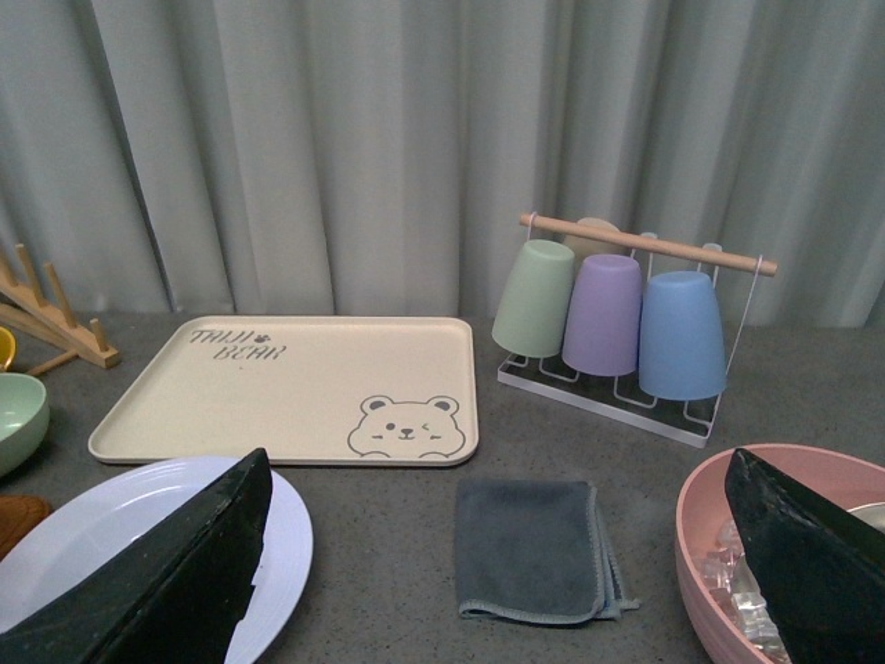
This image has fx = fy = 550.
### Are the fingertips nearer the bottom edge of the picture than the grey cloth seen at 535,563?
no

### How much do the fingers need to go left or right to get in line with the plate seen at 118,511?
left by 270 millimetres

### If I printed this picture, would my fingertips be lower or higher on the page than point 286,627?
higher

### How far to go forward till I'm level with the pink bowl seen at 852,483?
213 millimetres

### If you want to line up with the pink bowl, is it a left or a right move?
right

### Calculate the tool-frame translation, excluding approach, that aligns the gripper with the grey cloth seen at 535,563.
right by 62 millimetres, down by 290 millimetres

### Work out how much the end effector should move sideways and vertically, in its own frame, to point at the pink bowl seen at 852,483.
right by 285 millimetres, down by 217 millimetres

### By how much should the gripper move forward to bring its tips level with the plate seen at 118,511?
233 millimetres

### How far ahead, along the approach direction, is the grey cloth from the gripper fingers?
202 millimetres

